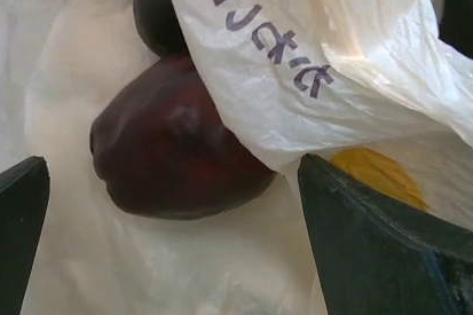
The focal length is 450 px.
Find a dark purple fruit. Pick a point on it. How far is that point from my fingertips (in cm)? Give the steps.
Where the fingertips would meet: pixel (172, 168), depth ≈ 14.9 cm
Dark purple fruit: pixel (168, 160), depth ≈ 19.0 cm
Forward = object depth - fingertip depth = 19.0 - 14.9 = 4.1 cm
Right of the fingertips ≈ -0.3 cm
Down from the fingertips ≈ 0.2 cm
Distance = √(forward² + right² + down²) = √(4.1² + (-0.3)² + 0.2²) = 4.1 cm
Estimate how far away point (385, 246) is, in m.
0.084
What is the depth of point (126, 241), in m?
0.225
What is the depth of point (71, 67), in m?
0.256
